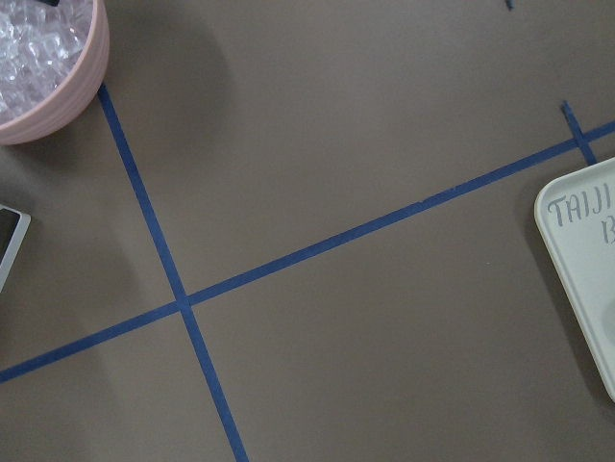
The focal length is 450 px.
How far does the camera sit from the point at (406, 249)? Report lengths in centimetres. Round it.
41 centimetres

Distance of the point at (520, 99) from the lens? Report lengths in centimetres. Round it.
43 centimetres

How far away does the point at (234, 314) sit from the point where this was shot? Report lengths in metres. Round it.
0.40 metres

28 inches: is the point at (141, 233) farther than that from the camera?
no

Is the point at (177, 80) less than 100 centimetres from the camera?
yes

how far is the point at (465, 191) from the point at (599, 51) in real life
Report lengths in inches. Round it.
8 inches

